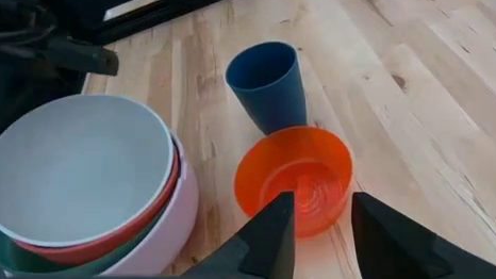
Prompt: What forward advance puts the fingertips level with the green bowl @ <12, 255>? In meters, please.
Response: 0.143 metres.

Prompt: In the wrist camera's image, what's the vertical gap between the green bowl @ <12, 255> and the gripper's pointing direction? In meters, please.
Response: Down by 0.133 metres.

Prompt: Is the red bowl @ <166, 191> less than 0.1 metres from where the fingers end? (yes/no)
Response: No.

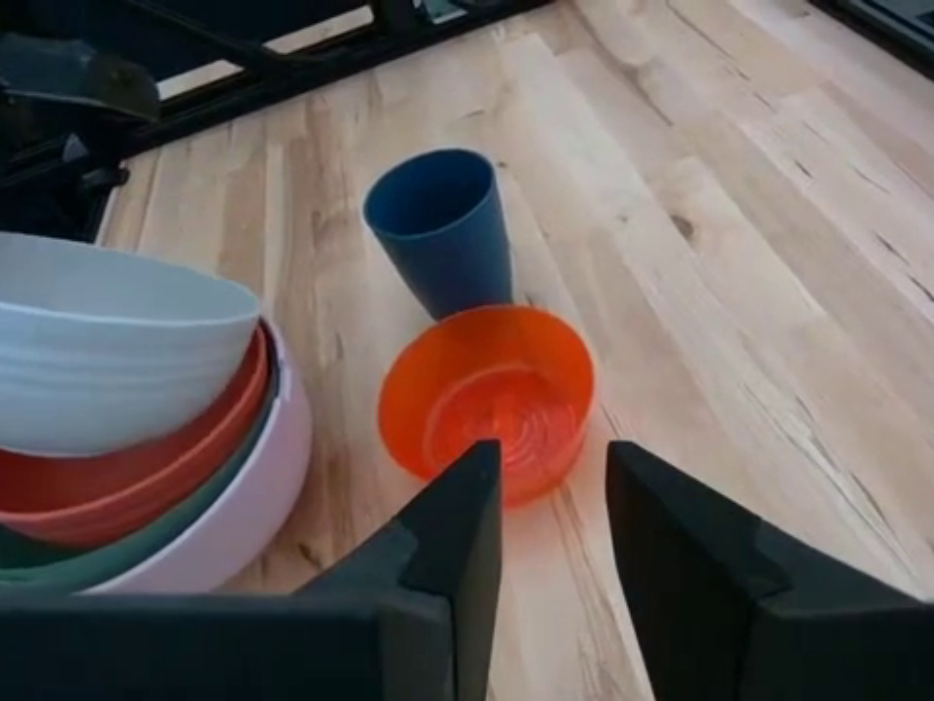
Prompt: What forward advance puts the fingertips level with the small white bowl @ <53, 333>? In meters, please.
Response: 0.115 metres.

